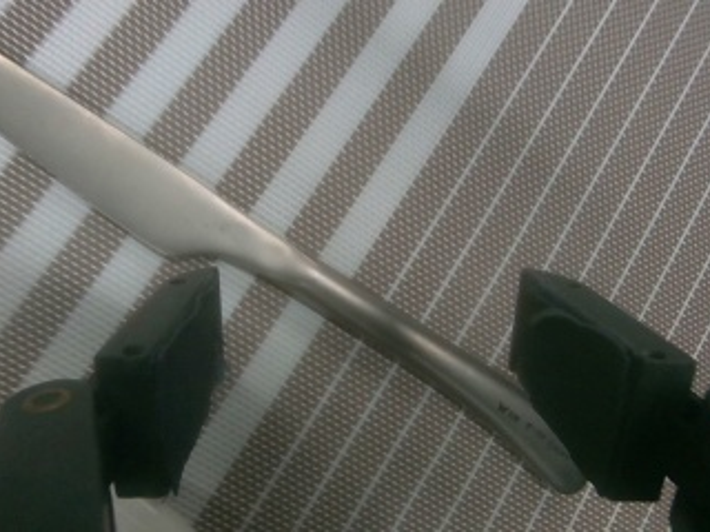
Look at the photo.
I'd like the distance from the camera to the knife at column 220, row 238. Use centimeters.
About 13.5 cm.
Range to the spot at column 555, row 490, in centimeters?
About 16.3 cm.
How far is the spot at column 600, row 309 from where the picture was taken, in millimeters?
About 83 mm.
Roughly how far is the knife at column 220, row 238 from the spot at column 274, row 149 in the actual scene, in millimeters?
About 30 mm.
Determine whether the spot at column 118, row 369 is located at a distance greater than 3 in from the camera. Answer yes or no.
No.
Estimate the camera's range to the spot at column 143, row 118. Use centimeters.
About 13.0 cm.
